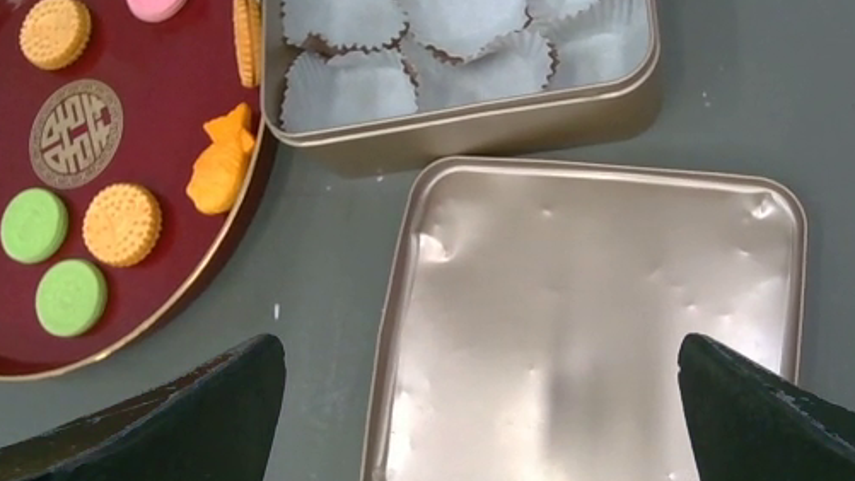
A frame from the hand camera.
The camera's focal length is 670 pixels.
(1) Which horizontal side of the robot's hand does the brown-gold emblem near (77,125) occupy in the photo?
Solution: left
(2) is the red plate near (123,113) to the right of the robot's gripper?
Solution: no
